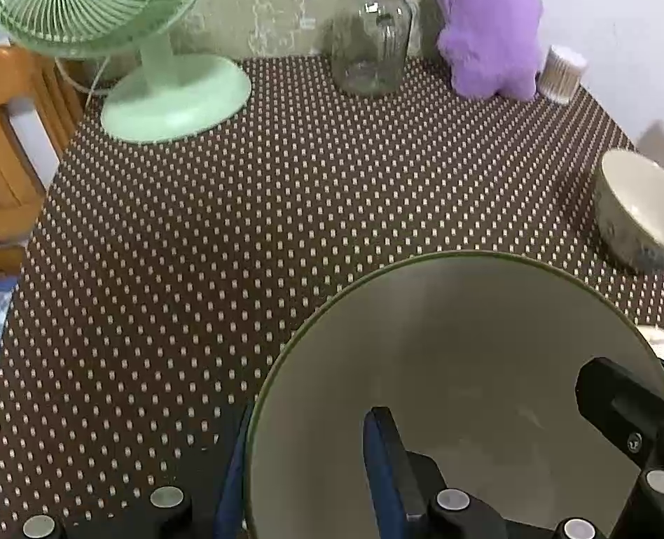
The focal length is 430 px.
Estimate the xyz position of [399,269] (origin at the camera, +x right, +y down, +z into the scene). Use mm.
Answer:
(20, 0, 129)

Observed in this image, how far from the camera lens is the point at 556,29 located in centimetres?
50.7

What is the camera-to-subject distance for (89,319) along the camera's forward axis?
271 millimetres

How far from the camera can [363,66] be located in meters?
0.41

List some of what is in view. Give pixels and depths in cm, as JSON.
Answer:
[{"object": "polka-dot tablecloth", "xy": [233, 236], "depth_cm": 32.1}]

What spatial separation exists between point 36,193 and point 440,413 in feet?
2.26

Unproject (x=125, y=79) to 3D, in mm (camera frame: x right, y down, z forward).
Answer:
(-238, -230, 431)

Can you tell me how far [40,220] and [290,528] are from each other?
1.189 ft

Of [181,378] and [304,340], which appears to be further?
[181,378]

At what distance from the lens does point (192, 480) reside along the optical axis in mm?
81

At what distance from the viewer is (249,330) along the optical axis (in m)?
0.28

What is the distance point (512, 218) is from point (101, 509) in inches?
15.00

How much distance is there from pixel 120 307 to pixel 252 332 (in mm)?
100

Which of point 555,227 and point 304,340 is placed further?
point 555,227

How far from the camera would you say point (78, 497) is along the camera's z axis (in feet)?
0.65

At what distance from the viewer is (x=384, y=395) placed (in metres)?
0.14

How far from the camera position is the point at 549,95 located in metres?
0.50

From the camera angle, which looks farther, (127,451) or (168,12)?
(168,12)
